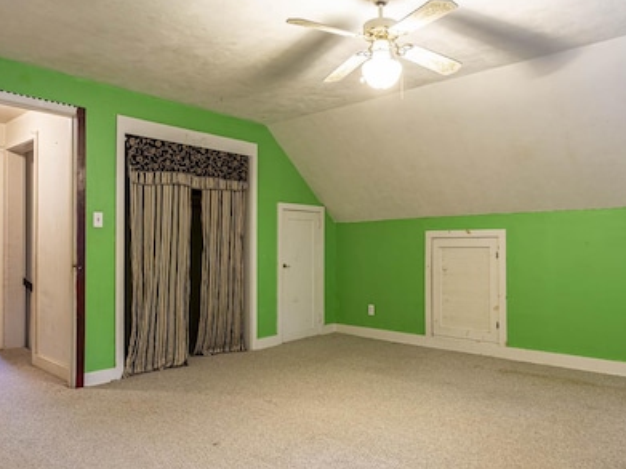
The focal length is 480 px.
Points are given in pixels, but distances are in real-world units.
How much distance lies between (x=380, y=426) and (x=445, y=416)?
48cm

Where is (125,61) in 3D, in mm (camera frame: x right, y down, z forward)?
(-1330, -1223, 3664)

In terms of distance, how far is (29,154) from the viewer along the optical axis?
5.48 meters

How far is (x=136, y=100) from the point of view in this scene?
4353mm

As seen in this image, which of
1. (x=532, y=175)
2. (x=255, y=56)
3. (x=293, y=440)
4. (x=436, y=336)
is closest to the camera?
(x=293, y=440)

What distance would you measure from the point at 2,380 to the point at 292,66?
3456mm

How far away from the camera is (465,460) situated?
2.37 metres

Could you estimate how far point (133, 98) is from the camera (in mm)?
4331

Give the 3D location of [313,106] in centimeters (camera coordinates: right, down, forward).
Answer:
(1, -121, 475)

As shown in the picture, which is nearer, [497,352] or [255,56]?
[255,56]

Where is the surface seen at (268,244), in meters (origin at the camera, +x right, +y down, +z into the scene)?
(-0.49, 0.12, 5.42)

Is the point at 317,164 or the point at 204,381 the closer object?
the point at 204,381

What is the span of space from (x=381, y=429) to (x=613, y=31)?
286 cm

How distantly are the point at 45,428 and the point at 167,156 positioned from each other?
8.11 feet

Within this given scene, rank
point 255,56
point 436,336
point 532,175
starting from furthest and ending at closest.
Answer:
point 436,336
point 532,175
point 255,56

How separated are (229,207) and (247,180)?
0.39 meters

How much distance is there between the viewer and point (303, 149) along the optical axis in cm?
550

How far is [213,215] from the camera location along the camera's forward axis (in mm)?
4894

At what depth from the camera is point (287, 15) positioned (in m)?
2.96

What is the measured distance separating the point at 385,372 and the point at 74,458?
2555 mm

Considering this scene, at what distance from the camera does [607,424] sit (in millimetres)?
2813

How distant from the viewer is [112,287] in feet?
13.4

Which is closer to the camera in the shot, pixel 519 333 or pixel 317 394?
pixel 317 394
